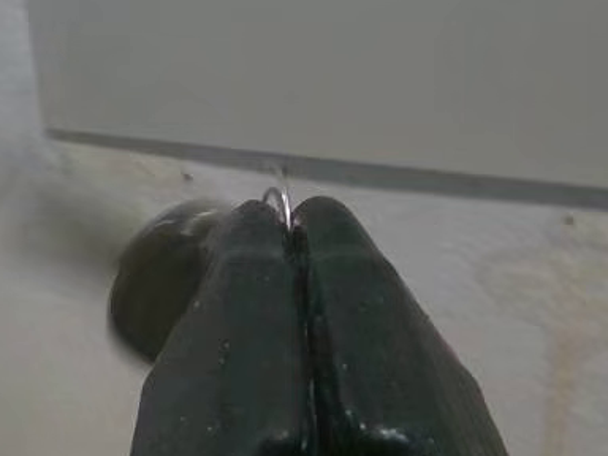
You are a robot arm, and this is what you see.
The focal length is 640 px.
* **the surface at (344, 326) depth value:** 7 cm
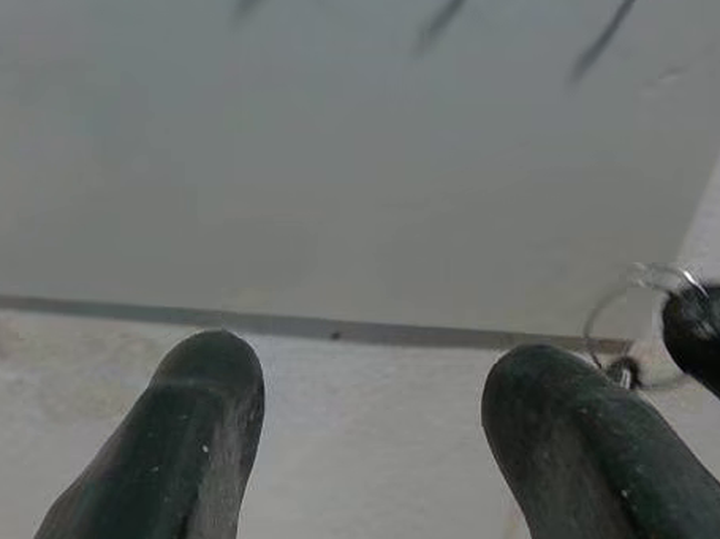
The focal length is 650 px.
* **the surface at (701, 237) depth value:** 28 cm
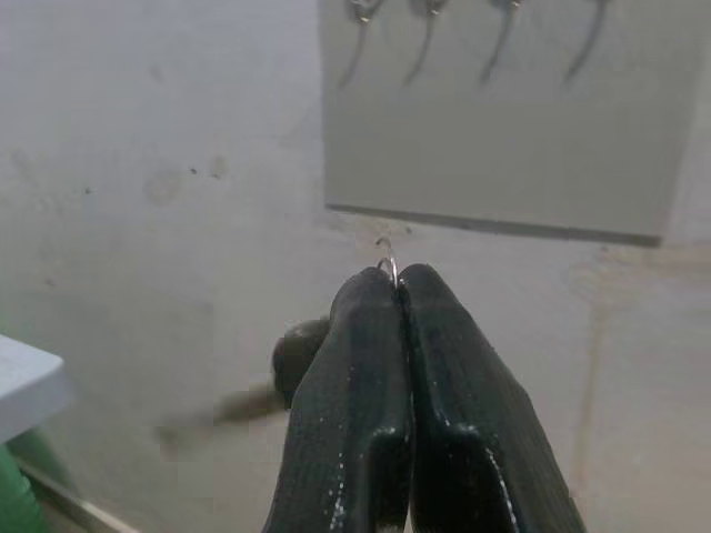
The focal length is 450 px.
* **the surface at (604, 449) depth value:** 39 cm
